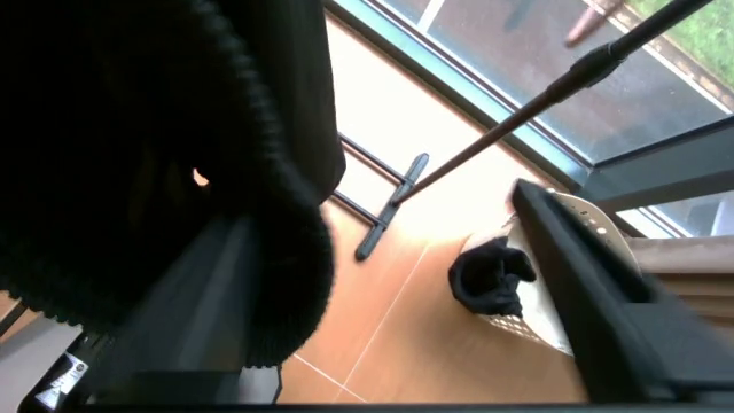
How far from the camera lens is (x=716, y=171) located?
0.823 metres

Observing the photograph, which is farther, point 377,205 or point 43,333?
point 377,205

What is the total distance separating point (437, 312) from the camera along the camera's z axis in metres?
1.168

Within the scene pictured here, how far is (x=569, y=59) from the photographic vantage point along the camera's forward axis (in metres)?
1.030

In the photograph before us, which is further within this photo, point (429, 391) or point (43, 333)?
point (429, 391)

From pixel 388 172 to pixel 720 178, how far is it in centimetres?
82.3

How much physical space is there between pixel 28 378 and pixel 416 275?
0.940 m

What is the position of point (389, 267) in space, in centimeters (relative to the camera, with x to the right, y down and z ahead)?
(7.7, 18.7, 116.1)

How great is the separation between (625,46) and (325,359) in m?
1.001

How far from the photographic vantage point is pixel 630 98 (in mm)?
1028

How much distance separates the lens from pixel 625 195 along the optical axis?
3.530ft

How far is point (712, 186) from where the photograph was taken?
849 mm

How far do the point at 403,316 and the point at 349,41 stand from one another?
93.2 cm

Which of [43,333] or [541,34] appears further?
[541,34]

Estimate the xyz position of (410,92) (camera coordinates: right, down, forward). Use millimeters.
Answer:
(158, -404, 1291)

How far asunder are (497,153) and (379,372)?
0.846m

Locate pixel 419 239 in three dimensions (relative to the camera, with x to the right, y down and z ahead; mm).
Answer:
(176, 100, 1200)

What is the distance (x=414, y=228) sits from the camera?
120.3 centimetres

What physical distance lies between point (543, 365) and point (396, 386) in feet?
1.684

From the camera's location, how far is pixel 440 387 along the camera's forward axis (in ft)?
3.707

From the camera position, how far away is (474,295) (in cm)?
89.0
